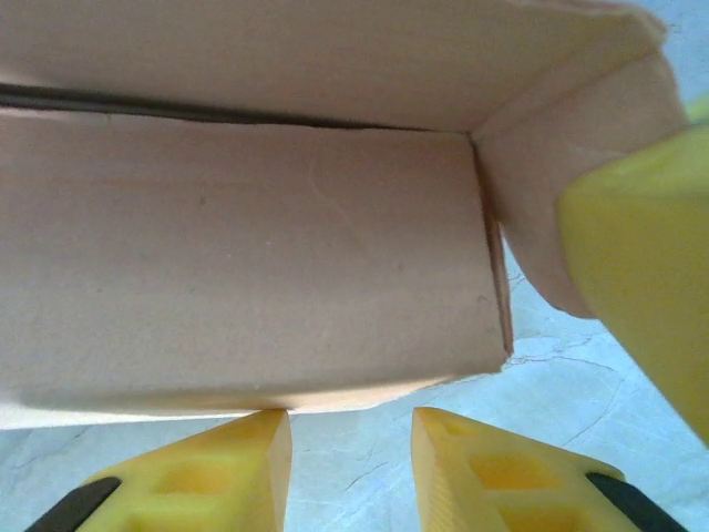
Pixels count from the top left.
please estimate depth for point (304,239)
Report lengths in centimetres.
Close to 6.2 centimetres.
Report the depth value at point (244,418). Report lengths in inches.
Estimated at 3.3 inches.
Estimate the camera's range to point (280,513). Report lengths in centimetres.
I'd say 8.1 centimetres.
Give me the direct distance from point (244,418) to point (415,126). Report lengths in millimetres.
Around 61 millimetres.
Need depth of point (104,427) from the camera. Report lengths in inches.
Depth: 5.8 inches.
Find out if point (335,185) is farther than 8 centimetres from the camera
no
